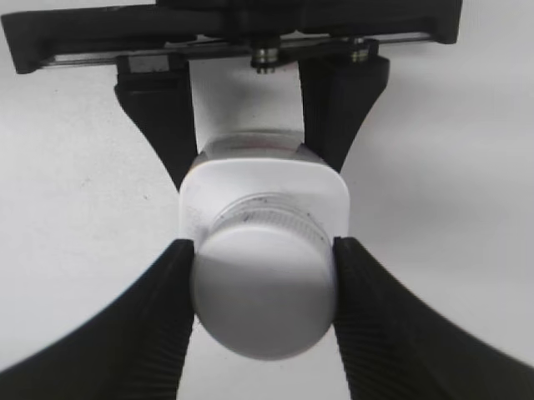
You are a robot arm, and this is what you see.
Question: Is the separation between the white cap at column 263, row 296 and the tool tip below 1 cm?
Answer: no

